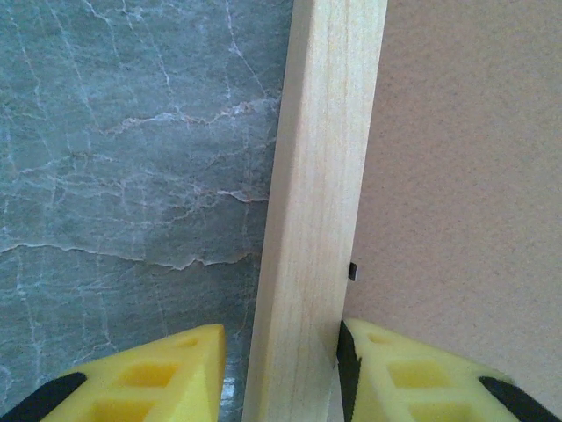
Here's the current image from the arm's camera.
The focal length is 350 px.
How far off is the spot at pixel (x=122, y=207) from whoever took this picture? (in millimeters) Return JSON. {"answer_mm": 98}
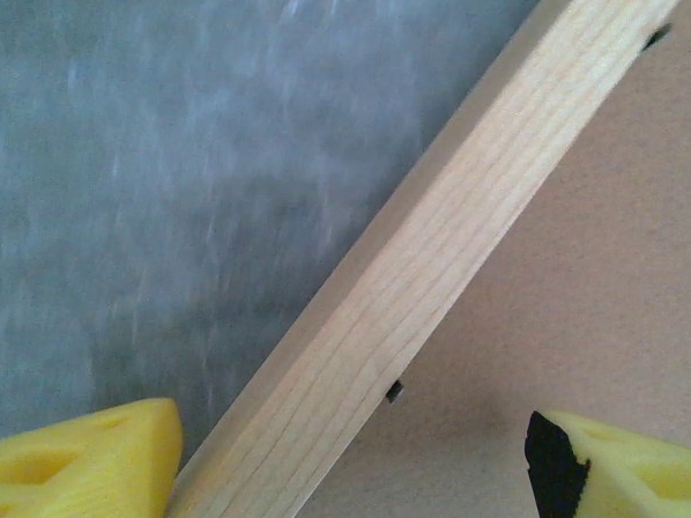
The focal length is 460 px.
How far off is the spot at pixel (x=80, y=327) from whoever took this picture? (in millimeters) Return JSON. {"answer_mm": 99}
